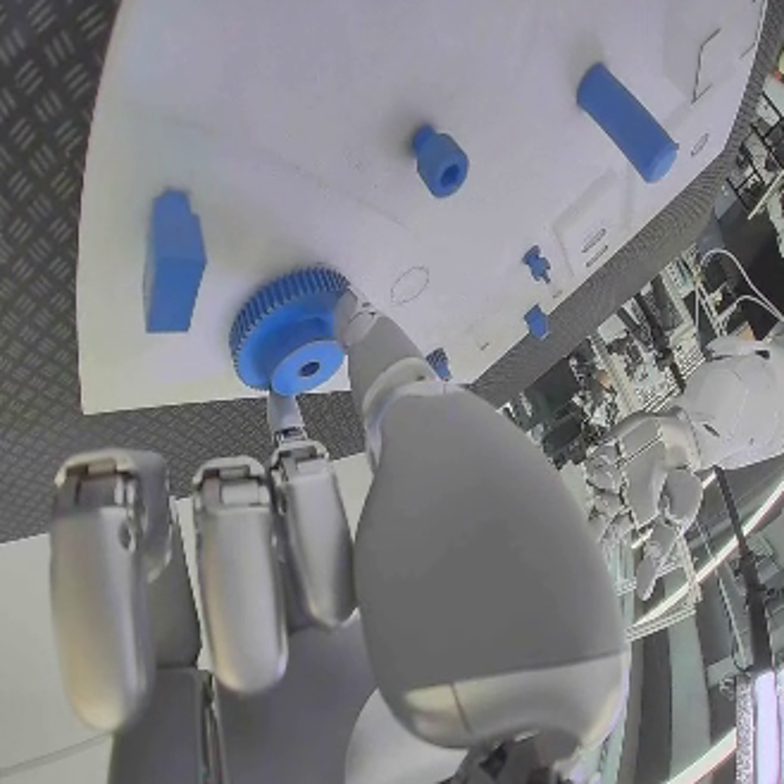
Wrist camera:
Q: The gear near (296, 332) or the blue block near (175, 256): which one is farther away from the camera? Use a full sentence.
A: Between the gear near (296, 332) and the blue block near (175, 256), the object deeper in the scene is the gear.
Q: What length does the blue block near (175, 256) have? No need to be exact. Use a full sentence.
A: A ruler laid along the blue block near (175, 256) would read about 3 centimeters.
